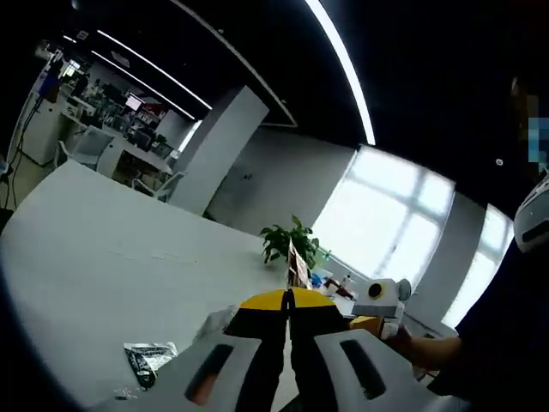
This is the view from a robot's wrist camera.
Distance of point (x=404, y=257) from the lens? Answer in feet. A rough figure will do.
The camera is 6 feet from point (x=404, y=257).

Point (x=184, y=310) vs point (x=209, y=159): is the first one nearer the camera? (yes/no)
Yes.

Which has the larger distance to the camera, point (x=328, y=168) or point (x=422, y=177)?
Point (x=328, y=168) lies farther out.

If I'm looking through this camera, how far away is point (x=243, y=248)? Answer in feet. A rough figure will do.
Estimated at 4 feet.

